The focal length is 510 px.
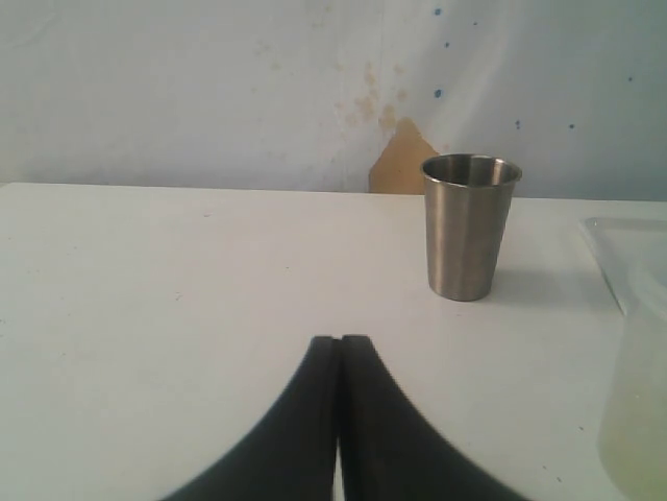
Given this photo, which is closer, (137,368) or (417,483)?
(417,483)

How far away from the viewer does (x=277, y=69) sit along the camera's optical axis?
2.272 ft

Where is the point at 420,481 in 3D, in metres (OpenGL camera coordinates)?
(0.011, -0.031, -0.063)

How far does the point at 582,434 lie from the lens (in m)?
0.341

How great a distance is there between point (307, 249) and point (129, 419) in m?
0.266

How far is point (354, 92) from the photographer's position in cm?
69.9

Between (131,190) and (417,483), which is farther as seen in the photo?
(131,190)

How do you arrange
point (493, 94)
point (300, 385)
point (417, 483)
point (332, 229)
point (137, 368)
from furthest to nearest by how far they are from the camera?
point (493, 94)
point (332, 229)
point (137, 368)
point (300, 385)
point (417, 483)

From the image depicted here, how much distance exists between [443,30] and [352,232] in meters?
0.285

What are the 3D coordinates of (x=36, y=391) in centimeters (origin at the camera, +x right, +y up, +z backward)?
(-21.3, -11.8, -37.4)

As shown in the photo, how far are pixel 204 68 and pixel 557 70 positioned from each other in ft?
1.519

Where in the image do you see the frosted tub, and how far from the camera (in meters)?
[638,419], 0.279 meters

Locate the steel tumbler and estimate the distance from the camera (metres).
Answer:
[469,223], 0.438 metres

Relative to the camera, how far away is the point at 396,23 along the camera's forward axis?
0.658 m

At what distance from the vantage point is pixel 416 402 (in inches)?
14.36

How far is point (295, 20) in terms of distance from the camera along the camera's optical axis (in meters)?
0.664

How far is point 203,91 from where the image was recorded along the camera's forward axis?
713 millimetres

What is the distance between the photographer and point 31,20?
2.251 ft

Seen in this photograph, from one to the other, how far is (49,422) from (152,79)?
1.627 ft
